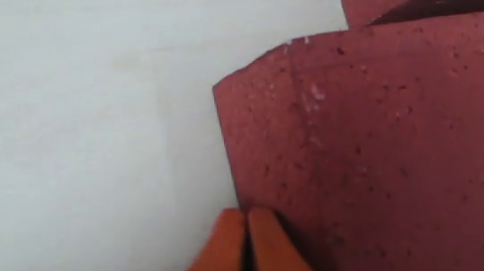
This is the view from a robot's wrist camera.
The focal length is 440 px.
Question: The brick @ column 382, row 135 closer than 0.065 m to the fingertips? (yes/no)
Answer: Yes

